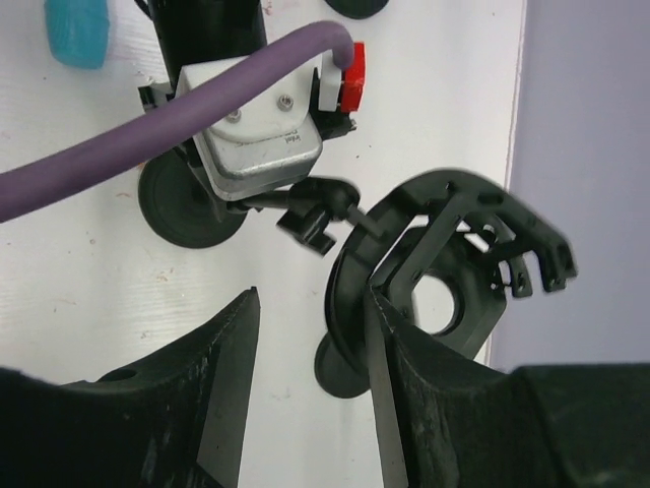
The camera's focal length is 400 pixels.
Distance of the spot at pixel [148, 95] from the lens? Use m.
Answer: 0.238m
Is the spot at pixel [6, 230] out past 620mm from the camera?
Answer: no
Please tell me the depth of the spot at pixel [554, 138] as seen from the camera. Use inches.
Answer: 23.9in
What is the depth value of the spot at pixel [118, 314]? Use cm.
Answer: 39.2cm
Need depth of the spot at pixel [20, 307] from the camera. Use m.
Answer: 0.352m
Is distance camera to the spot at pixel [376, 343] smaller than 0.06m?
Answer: no
